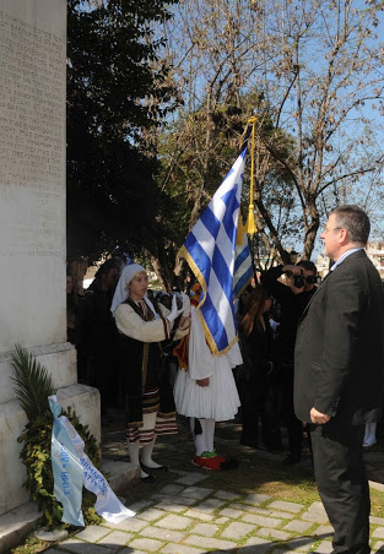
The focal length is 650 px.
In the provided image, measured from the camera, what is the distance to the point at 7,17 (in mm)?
4611

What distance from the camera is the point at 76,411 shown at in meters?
4.97

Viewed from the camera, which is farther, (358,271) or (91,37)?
(91,37)

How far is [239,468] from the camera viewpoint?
5.90 metres

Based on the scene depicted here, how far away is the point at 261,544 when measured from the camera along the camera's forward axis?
13.8 feet

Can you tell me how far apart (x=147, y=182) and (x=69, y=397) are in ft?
26.1

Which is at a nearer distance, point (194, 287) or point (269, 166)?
point (194, 287)

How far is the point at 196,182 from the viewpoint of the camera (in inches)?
740

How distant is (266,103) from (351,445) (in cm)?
1434

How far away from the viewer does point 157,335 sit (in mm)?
5418

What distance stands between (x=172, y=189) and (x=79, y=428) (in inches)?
638

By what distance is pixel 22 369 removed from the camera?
456 cm

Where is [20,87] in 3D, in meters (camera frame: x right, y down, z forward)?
(-1.28, -1.41, 4.71)

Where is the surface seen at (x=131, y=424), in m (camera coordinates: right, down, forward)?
(-0.51, 1.25, 5.55)

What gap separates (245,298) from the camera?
7062 mm

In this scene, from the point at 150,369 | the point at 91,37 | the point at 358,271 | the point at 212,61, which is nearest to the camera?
the point at 358,271

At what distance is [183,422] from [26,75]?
485cm

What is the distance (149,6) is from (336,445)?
7.97m

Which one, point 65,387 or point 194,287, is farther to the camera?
point 194,287

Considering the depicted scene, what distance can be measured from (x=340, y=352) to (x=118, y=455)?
3367 millimetres

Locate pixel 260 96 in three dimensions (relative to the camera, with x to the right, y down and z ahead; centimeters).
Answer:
(178, -468, 1654)

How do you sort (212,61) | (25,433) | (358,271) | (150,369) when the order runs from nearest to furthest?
(358,271)
(25,433)
(150,369)
(212,61)

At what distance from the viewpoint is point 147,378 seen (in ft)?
18.4
